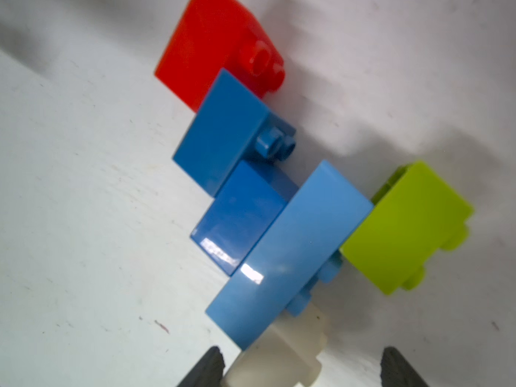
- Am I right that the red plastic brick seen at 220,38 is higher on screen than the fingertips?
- Yes
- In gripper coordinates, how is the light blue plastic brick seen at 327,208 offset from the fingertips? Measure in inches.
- Right 0.4 inches, then up 2.2 inches, then forward 0.2 inches
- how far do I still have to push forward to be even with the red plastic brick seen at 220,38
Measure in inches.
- Around 1.2 inches
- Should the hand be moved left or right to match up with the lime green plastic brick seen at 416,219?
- Right
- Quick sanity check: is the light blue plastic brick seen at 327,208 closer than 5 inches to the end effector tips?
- Yes
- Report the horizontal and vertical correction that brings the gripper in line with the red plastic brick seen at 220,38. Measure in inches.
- Left 1.0 inches, then up 3.9 inches
